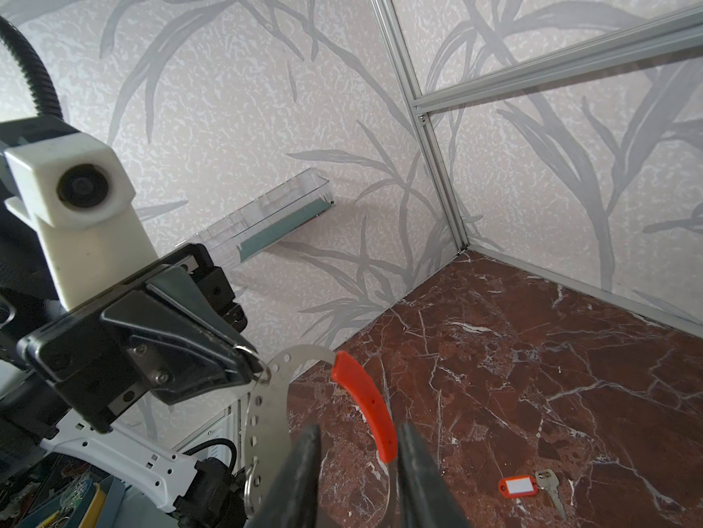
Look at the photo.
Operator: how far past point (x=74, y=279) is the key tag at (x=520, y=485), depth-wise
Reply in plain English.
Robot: Along the viewing axis, the key tag at (x=520, y=485) lies beyond point (x=74, y=279) by 234 millimetres.
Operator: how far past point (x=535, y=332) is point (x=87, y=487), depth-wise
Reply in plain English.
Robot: Along the viewing axis, point (x=87, y=487) lies beyond point (x=535, y=332) by 127 millimetres.
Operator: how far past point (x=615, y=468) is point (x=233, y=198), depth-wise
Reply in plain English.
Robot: Along the viewing axis, point (x=233, y=198) lies beyond point (x=615, y=468) by 322 millimetres.
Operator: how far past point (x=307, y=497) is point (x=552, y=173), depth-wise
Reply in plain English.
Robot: Along the viewing axis, point (x=552, y=173) lies beyond point (x=307, y=497) by 464 millimetres.
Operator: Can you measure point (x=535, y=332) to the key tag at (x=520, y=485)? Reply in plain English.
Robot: Going straight from point (x=535, y=332) to the key tag at (x=520, y=485) covers 253 millimetres.
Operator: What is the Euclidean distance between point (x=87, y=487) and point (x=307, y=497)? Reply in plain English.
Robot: Between point (x=87, y=487) and point (x=307, y=497), the distance is 943 millimetres.
